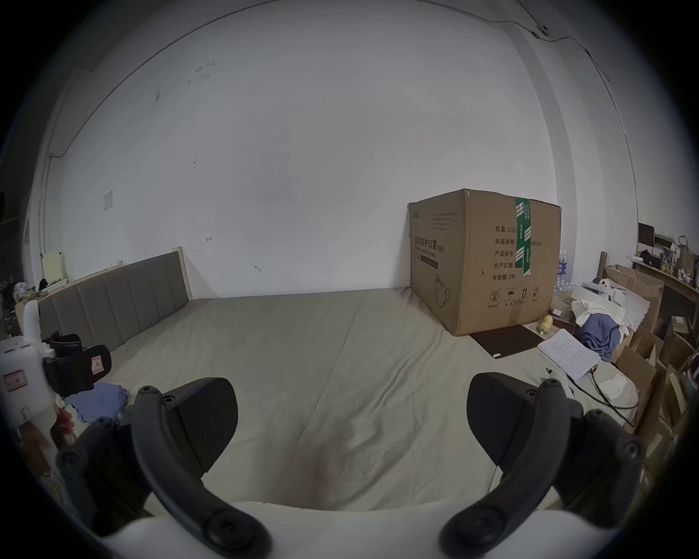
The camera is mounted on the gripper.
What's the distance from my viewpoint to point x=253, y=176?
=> About 41.4 in
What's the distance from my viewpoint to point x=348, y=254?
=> About 47.0 in
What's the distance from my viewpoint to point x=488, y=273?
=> About 23.2 in
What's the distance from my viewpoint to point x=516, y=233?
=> About 21.8 in
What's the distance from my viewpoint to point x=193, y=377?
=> About 18.3 in
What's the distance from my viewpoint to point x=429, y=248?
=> About 34.9 in
